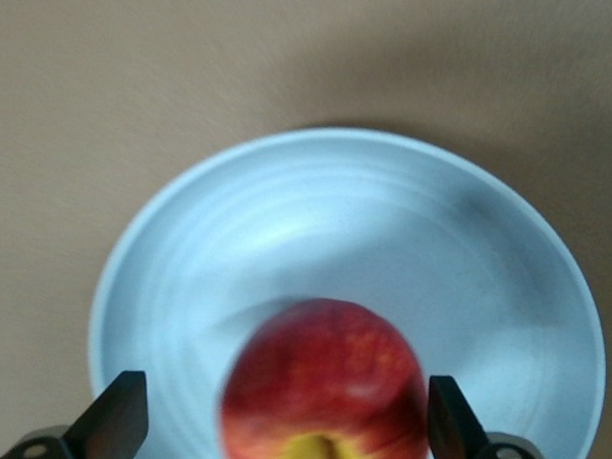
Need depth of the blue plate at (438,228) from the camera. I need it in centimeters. About 18.7cm
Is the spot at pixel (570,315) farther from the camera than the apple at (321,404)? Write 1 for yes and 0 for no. 1
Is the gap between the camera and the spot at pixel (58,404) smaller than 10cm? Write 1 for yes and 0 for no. 0
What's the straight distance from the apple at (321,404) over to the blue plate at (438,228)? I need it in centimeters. About 8.3cm
